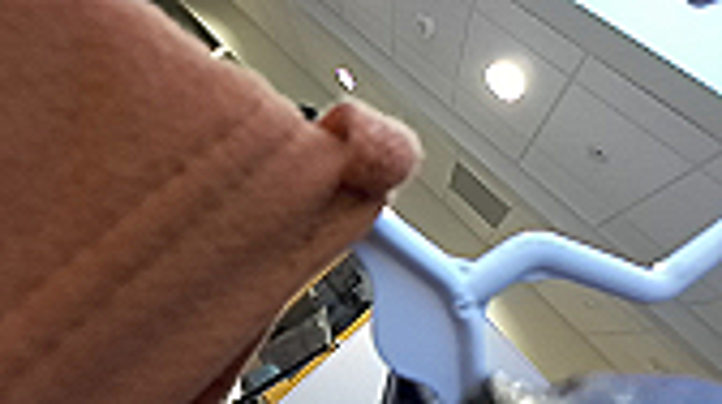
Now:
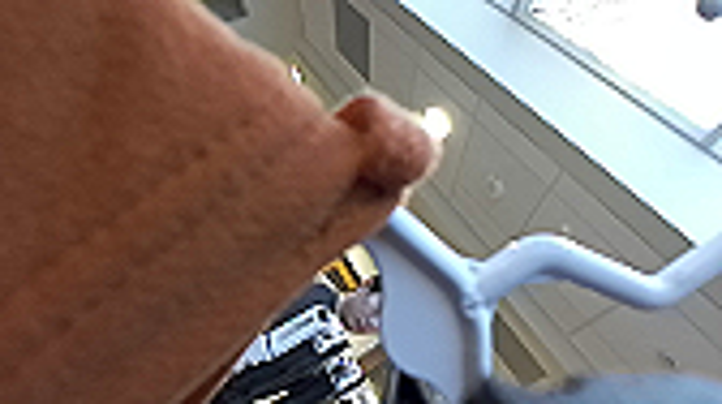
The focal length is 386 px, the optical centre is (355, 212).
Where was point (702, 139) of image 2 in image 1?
out of view
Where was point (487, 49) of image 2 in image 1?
out of view
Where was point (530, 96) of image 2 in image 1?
out of view
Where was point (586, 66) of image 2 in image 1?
out of view
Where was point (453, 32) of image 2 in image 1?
out of view
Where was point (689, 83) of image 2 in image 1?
out of view
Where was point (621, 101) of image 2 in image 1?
out of view
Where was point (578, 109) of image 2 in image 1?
out of view
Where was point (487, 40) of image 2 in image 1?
out of view
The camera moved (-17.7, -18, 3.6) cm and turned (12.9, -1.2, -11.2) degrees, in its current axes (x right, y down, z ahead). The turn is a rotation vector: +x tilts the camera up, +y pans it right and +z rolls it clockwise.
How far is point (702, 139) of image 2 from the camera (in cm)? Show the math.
In image 1: out of view, so can't triangulate
Estimated depth ≈ 154.3 cm
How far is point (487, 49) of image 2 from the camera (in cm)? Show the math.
In image 1: out of view, so can't triangulate
Estimated depth ≈ 194.6 cm
